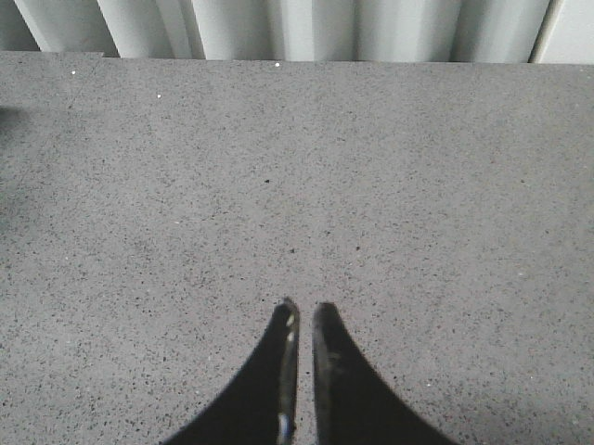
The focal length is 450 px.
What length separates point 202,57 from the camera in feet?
2.069

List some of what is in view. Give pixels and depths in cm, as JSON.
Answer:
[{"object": "bare grey table", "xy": [371, 185], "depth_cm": 46.3}]

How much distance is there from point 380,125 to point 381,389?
469 mm

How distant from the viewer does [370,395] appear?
2.85 inches

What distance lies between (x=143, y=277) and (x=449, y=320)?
267mm

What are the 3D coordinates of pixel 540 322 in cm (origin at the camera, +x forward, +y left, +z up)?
(36.2, -19.0, -8.6)

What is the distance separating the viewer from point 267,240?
428 millimetres

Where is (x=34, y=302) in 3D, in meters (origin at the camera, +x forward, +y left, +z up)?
(0.401, 0.232, -0.079)

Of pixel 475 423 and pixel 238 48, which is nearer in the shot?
pixel 475 423

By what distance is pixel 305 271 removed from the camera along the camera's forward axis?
0.405m

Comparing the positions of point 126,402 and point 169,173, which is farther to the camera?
point 169,173

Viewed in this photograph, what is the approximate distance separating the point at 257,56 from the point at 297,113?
0.139 m

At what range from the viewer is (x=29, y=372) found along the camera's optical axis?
0.362 metres

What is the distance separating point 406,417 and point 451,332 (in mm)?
319

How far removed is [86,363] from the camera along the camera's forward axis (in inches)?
14.29

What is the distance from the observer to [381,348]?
14.04 inches

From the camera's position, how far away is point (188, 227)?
0.444m

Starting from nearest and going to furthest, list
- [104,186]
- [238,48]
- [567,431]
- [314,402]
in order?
[314,402], [567,431], [104,186], [238,48]
